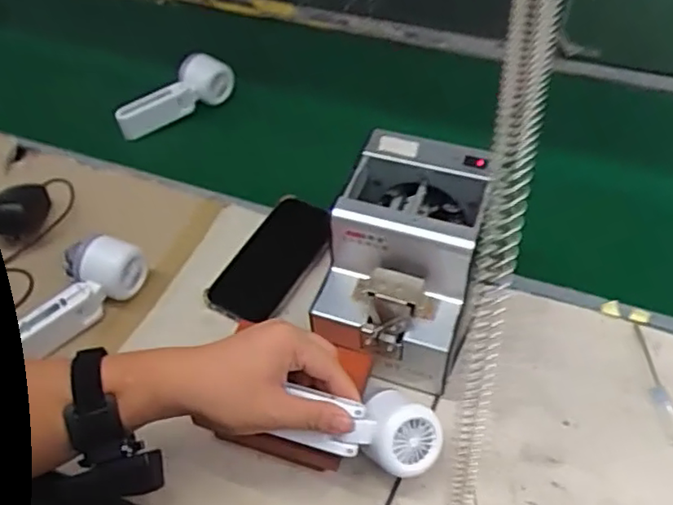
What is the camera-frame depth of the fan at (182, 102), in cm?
87.8
